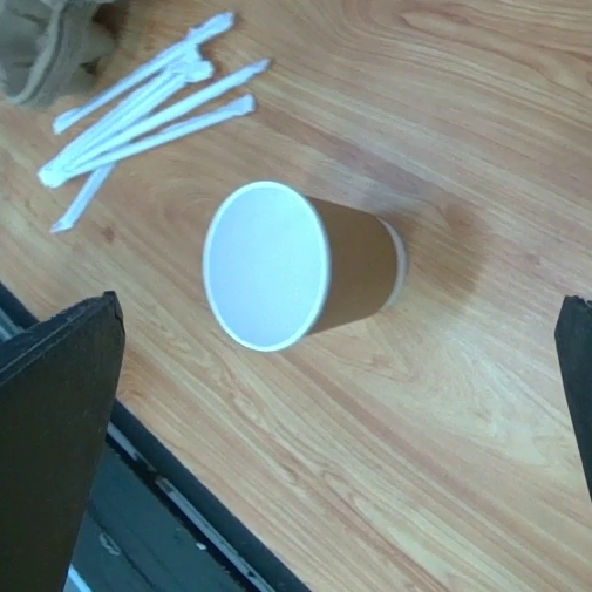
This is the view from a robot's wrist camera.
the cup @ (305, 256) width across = 10.8 cm
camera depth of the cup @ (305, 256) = 37.8 cm
